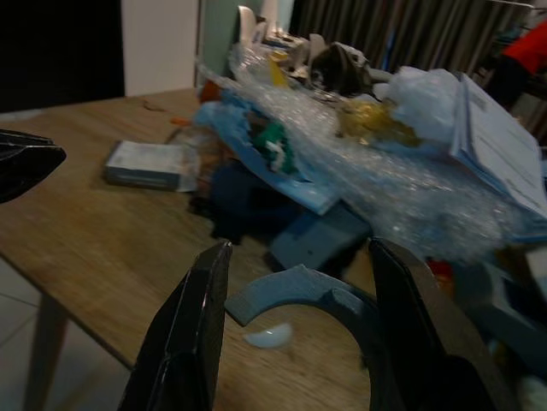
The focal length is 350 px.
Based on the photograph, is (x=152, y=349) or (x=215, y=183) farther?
(x=215, y=183)

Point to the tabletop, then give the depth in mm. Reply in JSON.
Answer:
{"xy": [110, 231], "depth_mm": 316}

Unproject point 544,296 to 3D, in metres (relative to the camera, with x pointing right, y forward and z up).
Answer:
(0.176, 0.223, -0.062)

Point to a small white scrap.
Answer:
(269,336)

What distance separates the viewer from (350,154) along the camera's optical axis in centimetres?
28.0

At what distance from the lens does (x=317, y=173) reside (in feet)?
0.936

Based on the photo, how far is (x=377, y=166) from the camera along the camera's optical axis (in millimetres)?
272

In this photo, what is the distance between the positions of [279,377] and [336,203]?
0.466 feet

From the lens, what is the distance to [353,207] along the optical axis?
28.2 centimetres

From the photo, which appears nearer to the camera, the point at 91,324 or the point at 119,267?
the point at 91,324

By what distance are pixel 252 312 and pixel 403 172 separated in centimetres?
21.0

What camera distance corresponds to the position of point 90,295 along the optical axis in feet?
0.829

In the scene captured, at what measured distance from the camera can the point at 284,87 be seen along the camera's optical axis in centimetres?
37.9

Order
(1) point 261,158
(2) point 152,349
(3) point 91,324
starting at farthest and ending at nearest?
(1) point 261,158 > (3) point 91,324 > (2) point 152,349

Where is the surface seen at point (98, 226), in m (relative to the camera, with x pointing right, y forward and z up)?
(-0.157, 0.320, -0.024)

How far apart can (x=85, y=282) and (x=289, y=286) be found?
0.728 ft

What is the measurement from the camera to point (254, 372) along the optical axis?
220 millimetres

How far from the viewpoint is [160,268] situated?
0.287 m

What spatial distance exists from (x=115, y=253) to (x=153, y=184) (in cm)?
10.7
